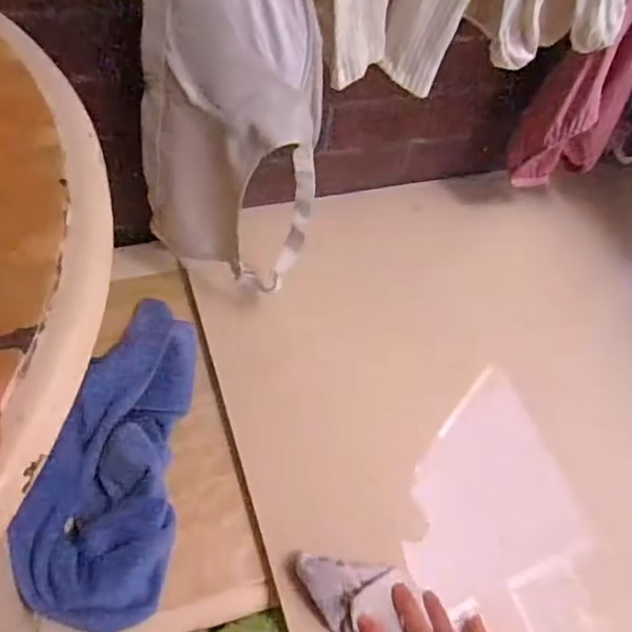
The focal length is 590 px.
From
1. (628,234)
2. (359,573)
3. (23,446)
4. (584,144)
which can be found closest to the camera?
(23,446)

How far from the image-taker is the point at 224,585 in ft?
1.723

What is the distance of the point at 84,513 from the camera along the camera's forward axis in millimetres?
506

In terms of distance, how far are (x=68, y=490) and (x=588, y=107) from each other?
2.145 feet

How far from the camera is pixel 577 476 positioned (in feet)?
3.897

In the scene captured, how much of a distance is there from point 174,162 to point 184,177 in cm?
1.7

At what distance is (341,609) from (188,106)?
17.26 inches

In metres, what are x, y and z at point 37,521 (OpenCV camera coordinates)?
(-0.234, 0.173, 0.483)

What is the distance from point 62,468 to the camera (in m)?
0.516

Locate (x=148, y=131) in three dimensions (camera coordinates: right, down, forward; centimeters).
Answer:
(-15.4, -16.6, 55.1)

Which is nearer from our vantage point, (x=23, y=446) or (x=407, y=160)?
(x=23, y=446)

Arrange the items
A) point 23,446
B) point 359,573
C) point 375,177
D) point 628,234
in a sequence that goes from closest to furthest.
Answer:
point 23,446 → point 359,573 → point 375,177 → point 628,234

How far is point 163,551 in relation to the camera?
19.83 inches

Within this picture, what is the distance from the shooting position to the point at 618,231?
1.019m

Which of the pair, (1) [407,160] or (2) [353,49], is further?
(1) [407,160]

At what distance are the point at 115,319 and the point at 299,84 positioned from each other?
1.217 ft

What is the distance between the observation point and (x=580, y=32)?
587 mm

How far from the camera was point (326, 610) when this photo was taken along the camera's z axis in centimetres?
47.4

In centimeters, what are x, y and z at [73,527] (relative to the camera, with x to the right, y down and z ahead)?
(-20.9, 18.3, 49.6)

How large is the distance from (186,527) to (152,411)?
115 millimetres

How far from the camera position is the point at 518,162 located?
0.749m

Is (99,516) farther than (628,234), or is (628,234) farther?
(628,234)

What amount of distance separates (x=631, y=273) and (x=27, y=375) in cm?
101.4
